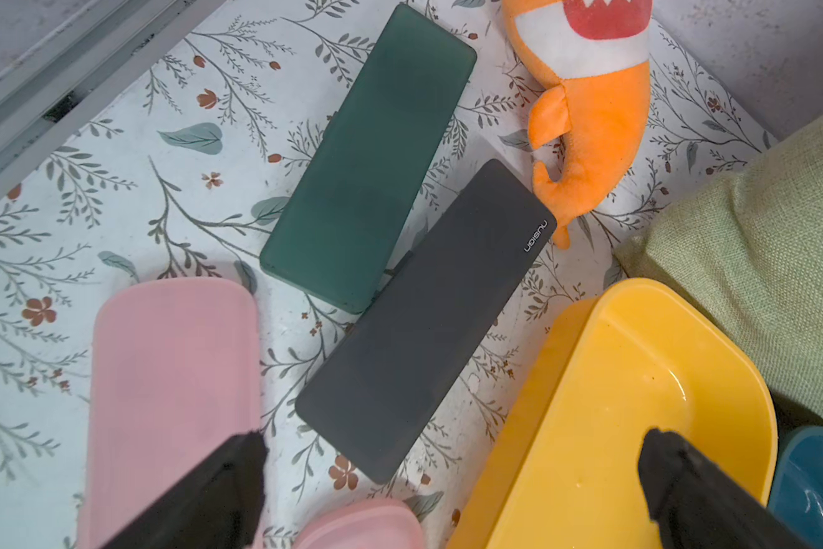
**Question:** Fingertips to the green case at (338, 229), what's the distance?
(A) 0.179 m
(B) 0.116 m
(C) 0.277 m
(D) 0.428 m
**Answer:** A

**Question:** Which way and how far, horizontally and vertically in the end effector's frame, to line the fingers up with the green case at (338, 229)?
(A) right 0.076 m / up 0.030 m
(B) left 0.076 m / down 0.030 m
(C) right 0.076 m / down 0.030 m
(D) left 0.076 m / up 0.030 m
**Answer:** B

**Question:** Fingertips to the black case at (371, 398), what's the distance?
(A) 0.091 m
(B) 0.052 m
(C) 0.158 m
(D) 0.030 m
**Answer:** C

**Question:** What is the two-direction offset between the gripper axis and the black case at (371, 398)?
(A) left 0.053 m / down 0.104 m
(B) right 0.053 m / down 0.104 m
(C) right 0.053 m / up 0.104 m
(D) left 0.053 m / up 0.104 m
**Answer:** A

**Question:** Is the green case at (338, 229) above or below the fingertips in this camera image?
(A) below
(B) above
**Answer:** B

